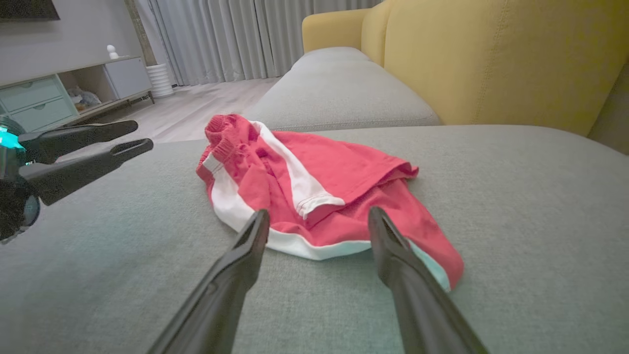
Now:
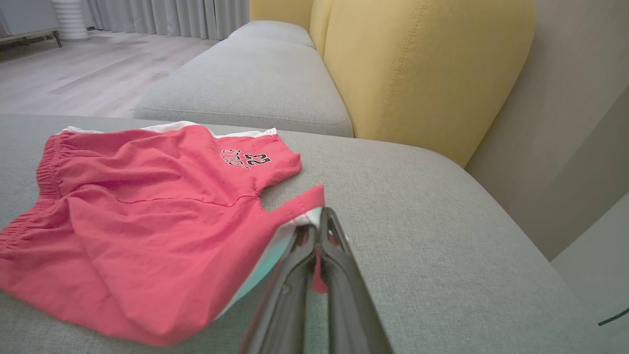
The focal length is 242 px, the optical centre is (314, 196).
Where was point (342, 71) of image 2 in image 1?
[414, 72]
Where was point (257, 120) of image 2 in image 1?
[345, 125]
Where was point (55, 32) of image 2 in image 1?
[149, 92]
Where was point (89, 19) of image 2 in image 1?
[172, 78]
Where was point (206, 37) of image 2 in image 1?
[266, 76]
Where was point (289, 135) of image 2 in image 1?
[389, 129]
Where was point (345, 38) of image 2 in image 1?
[412, 40]
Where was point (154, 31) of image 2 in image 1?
[223, 79]
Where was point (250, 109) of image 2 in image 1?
[338, 117]
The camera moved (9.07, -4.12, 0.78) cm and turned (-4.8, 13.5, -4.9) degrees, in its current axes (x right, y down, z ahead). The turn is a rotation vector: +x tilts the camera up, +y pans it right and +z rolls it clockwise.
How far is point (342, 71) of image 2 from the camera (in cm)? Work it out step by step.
In image 1: (414, 72)
Lens distortion: small
Without the rotation = (414, 72) rotated by (4.8, -13.5, 4.9) degrees = (366, 62)
Shift in x = 366 - 342 = 24 px
Pixels from centre = 366 - 314 = 52 px
Depth = (focal length × move right - pixels from centre × move ahead) / shift = (242 × 9.07 - 52 × 0.78) / 24 = (2194.94 - 40.56) / 24 = 2154.38 / 24 = 89.8 cm
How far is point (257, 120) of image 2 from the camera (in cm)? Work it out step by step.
In image 1: (345, 125)
Lens distortion: small
Without the rotation = (345, 125) rotated by (4.8, -13.5, 4.9) degrees = (295, 103)
Shift in x = 295 - 257 = 38 px
Pixels from centre = 295 - 314 = -19 px
Depth = (focal length × move right - pixels from centre × move ahead) / shift = (242 × 9.07 - (-19) × 0.78) / 38 = (2194.94 - (-14.82)) / 38 = 2209.76 / 38 = 58.2 cm
